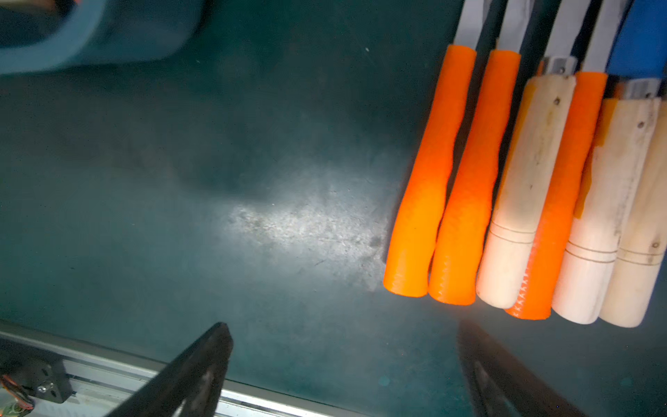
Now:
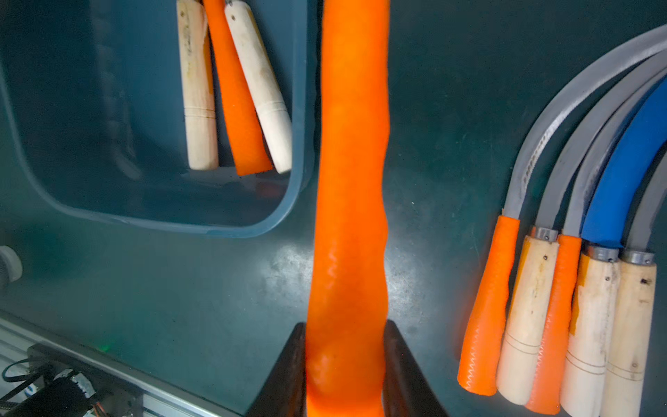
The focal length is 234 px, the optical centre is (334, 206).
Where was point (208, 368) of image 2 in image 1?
[132, 320]
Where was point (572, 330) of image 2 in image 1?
[578, 212]
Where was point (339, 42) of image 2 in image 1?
out of view
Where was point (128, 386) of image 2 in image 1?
[41, 353]
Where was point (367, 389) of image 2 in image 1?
moved
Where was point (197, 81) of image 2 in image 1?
out of view
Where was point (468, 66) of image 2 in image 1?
out of view
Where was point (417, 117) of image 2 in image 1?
out of view
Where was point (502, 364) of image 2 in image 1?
[487, 265]
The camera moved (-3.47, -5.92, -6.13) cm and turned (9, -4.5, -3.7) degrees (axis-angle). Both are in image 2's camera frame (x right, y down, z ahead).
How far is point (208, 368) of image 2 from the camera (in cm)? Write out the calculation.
Same point in image 1: (132, 320)
Lens distortion: small, but non-square pixels can throw off triangulation
Depth by eye ≈ 29.4 cm
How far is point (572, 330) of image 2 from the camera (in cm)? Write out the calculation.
Same point in image 1: (578, 212)
Lens distortion: small, but non-square pixels can throw off triangulation
Depth by eye ≈ 18.3 cm
